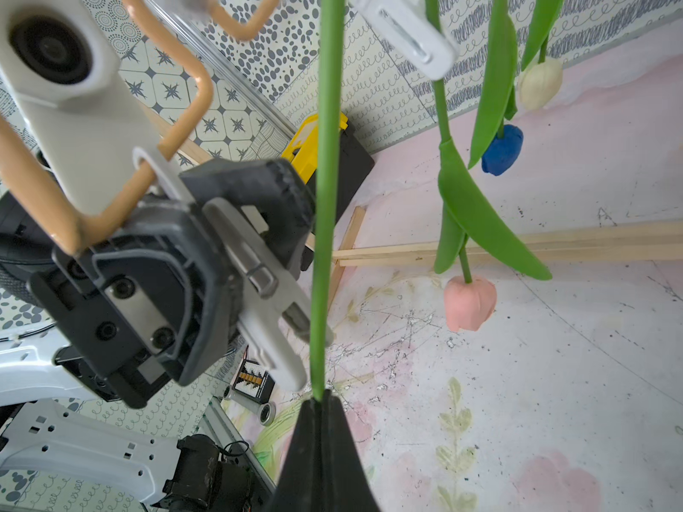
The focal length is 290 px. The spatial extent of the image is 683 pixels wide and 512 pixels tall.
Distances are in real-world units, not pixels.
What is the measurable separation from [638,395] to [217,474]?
513 mm

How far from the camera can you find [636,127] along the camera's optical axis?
1.166ft

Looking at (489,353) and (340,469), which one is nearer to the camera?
(340,469)

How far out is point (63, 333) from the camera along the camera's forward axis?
98 mm

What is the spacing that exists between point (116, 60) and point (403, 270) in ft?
1.443

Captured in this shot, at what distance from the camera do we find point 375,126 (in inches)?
29.78

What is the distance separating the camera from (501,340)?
335 millimetres

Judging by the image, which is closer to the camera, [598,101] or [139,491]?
[139,491]

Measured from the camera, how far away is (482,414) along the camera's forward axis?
0.312 m

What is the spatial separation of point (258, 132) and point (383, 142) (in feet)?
1.214

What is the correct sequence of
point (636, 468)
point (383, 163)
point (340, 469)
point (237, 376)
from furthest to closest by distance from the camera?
point (383, 163) → point (237, 376) → point (636, 468) → point (340, 469)

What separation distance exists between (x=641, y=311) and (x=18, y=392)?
55.1 cm

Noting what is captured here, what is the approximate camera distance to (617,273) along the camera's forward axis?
0.297m

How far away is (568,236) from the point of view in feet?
0.976

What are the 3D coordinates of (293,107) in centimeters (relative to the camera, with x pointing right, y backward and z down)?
(-14.4, -81.3, -40.1)

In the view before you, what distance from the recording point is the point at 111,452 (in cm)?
34.5

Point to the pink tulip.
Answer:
(469, 303)

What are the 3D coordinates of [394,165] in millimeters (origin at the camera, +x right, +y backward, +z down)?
(121, -683, -199)

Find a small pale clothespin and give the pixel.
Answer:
[416, 41]
